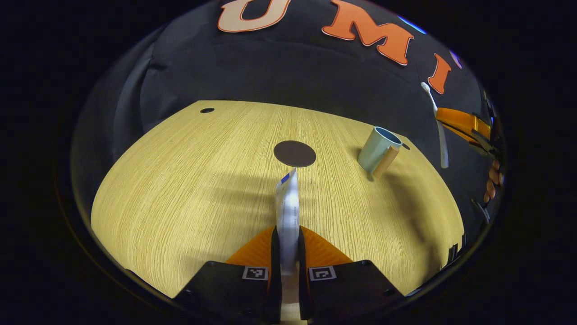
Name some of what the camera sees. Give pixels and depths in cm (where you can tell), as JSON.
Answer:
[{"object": "tabletop", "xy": [180, 181], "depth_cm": 19.9}, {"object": "coaster", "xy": [295, 154], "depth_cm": 30.9}, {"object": "toothpaste", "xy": [287, 202], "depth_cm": 13.4}, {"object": "cup", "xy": [378, 146], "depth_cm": 25.7}, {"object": "toothbrush", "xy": [441, 131]}]

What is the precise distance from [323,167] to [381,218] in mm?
164

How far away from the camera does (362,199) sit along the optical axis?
0.777 feet

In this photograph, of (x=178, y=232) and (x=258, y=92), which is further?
(x=258, y=92)

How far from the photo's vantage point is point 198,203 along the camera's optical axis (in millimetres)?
179

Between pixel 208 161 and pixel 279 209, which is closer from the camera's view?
pixel 279 209

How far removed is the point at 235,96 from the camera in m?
0.495

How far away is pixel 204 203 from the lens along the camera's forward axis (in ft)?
0.597

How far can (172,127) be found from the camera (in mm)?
322

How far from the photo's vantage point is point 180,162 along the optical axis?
23.1cm

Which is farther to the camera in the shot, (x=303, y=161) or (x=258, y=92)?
(x=258, y=92)

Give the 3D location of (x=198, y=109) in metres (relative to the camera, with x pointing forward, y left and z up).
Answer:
(0.437, 0.347, 0.244)

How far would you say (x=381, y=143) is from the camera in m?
0.248

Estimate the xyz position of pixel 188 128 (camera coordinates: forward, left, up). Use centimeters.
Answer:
(33.2, 28.8, 12.1)

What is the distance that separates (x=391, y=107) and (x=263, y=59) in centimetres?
57.8

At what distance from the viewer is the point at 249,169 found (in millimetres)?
252

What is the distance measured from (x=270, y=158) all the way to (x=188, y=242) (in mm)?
224

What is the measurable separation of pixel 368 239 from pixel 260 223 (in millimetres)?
169
